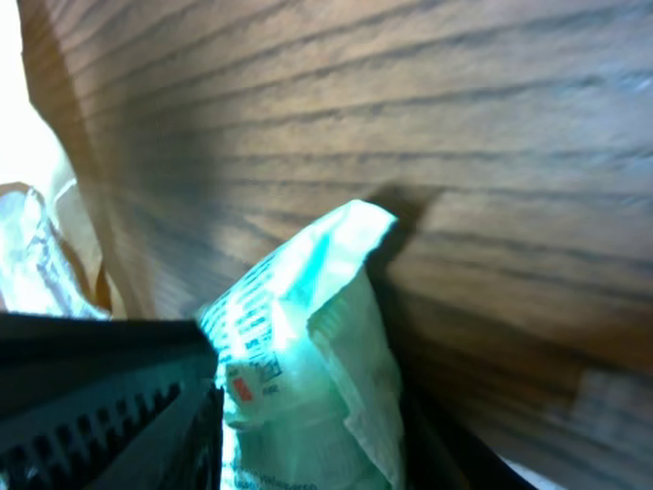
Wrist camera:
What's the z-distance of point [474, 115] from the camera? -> 2.6 inches.
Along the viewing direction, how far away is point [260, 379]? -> 3.7 inches.
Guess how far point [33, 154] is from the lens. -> 6.6 inches.
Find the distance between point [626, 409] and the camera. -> 2.6 inches.
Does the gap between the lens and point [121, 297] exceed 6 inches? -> Yes.
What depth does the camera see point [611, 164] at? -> 2.2 inches.
